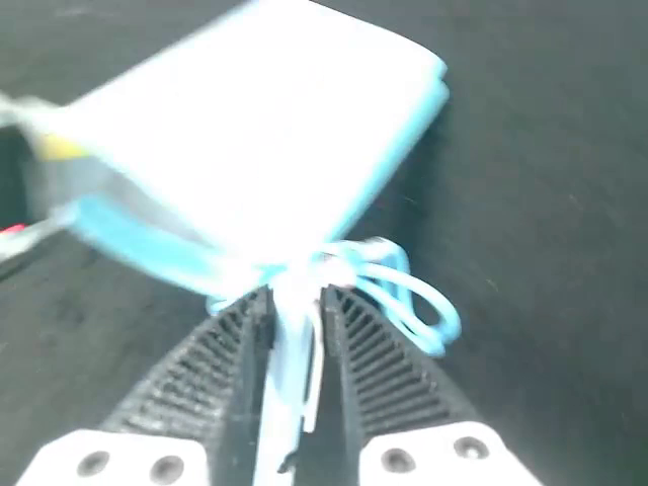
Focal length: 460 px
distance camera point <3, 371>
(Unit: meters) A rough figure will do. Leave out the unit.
0.25
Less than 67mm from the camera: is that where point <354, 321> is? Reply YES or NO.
NO
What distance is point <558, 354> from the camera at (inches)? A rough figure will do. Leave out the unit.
9
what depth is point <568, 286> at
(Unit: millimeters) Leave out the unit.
251
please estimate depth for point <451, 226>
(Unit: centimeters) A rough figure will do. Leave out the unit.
27
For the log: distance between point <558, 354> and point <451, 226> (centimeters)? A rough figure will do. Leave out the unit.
9
